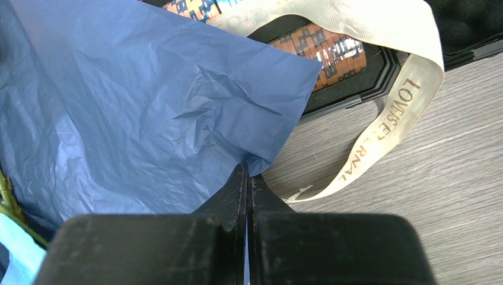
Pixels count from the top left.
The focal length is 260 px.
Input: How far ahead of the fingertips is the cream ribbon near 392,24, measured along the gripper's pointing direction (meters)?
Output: It's 0.041 meters.
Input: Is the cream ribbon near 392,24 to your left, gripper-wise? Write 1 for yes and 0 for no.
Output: 0
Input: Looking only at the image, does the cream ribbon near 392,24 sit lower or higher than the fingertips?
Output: In the image, the cream ribbon near 392,24 appears higher than the fingertips.
